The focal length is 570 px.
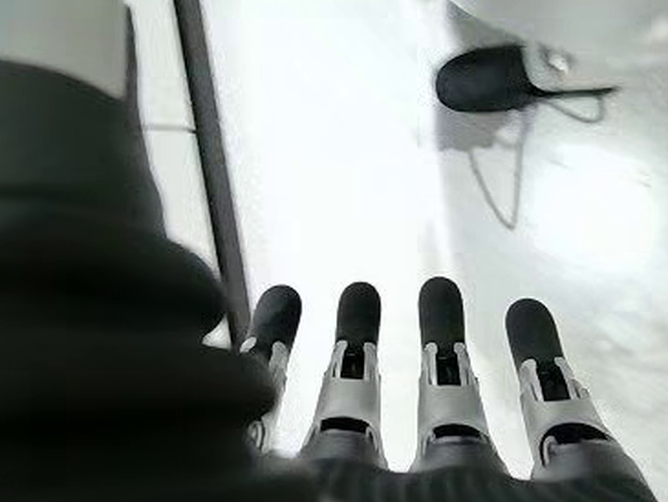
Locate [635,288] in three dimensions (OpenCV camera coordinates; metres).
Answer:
(0.290, 0.035, 0.539)

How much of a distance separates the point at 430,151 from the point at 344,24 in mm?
169

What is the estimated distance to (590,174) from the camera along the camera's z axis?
53.9 centimetres

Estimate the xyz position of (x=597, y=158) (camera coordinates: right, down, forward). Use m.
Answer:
(0.257, -0.090, 0.535)

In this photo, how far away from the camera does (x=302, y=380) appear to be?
672 millimetres

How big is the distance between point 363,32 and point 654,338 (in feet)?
1.392

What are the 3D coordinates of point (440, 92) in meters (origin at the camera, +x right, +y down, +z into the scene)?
(0.107, -0.160, 0.554)

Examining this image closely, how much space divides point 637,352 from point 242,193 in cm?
44.8

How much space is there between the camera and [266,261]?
26.43 inches

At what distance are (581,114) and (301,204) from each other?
312mm

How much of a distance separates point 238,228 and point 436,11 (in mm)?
325

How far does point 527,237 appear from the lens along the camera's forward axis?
0.565m

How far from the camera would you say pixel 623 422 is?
1.831 ft

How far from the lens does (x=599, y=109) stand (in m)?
0.529

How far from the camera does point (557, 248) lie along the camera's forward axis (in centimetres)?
55.8

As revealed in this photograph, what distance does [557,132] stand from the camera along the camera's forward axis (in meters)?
0.544

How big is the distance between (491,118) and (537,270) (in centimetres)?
16.1

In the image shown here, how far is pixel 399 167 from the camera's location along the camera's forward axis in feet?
1.975
